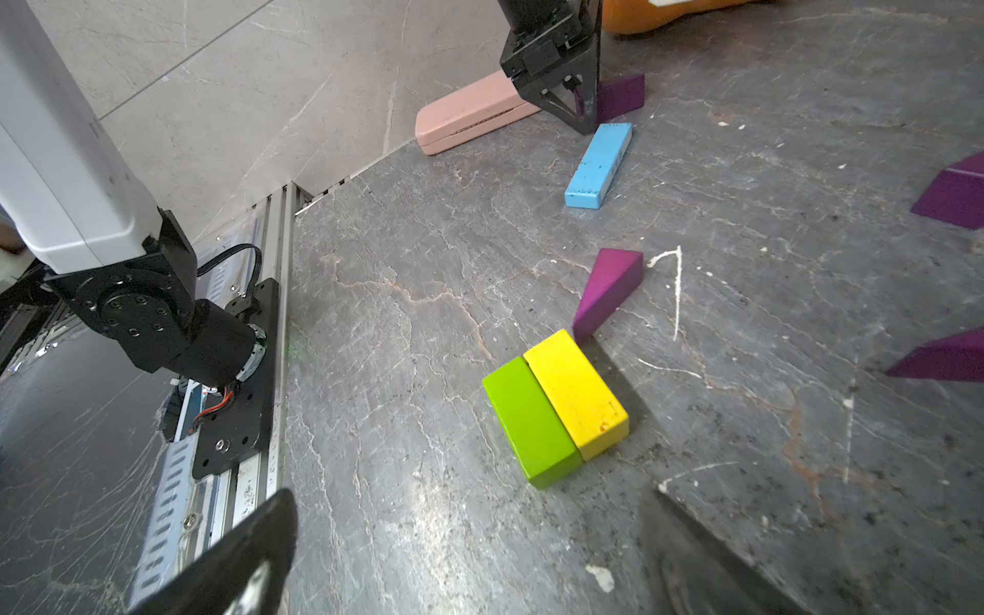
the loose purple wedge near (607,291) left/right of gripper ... Right
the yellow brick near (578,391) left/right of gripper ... Right
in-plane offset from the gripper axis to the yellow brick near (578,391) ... Right: 5 cm; down: 3 cm
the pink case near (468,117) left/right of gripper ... Left
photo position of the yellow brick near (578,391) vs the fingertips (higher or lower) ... Higher
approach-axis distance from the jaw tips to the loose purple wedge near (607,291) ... 13 cm
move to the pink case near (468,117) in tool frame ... Left: 1 cm; up: 9 cm; forward: 38 cm
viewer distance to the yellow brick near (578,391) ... 18 cm
